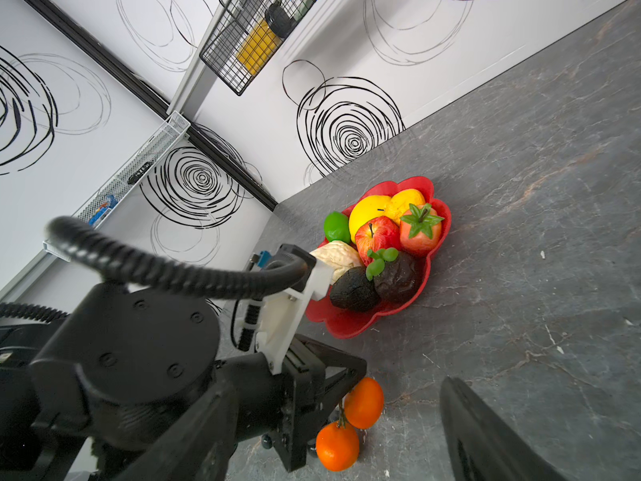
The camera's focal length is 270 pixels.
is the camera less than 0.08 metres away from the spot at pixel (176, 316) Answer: nope
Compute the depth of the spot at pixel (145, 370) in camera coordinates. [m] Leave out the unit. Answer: 0.122
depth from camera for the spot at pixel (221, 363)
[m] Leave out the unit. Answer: 0.209
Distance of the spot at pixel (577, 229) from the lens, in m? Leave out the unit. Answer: 0.246
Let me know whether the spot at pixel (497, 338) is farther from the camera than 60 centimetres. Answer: nope
